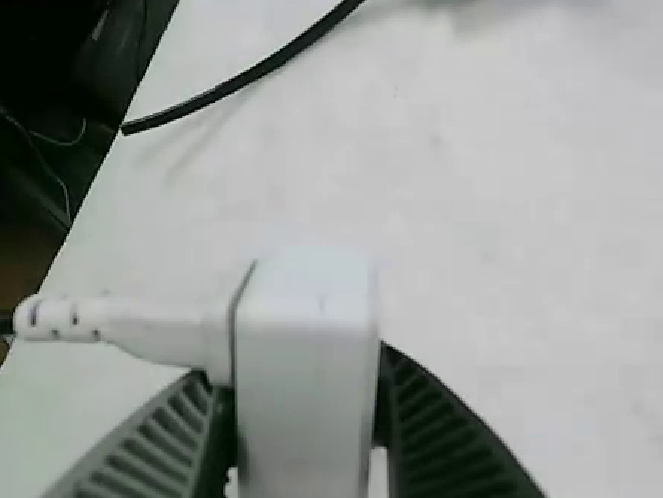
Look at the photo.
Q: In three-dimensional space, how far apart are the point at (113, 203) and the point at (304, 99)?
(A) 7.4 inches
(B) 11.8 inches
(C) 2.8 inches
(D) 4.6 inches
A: D
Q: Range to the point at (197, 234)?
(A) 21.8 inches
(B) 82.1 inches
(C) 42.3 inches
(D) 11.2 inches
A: D
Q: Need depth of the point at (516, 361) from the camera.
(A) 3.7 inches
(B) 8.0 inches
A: B
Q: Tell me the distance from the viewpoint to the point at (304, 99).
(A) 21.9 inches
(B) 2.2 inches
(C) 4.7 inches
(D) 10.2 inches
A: D
